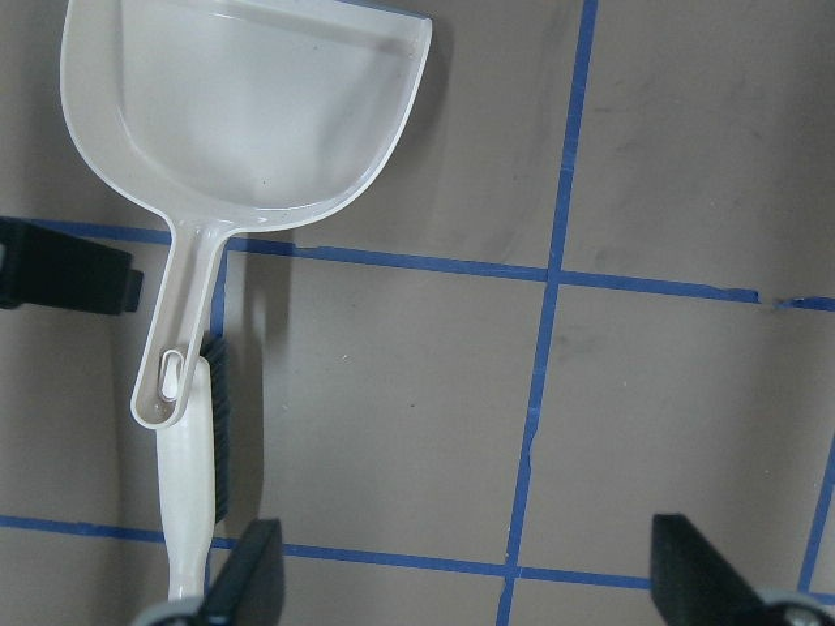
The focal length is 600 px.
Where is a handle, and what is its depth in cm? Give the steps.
Location: (172, 346)
Endpoints: (155, 428), (202, 223)
Size in pixels = √((202 - 155)² + (428 - 223)²) = 210 px
True size ≈ 13.0 cm
Distance = focal length · true size / size in pixels = 600 · 13.0 / 210 = 37.1 cm
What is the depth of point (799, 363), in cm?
45.3
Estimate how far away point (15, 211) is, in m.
0.439
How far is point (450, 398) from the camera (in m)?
0.460
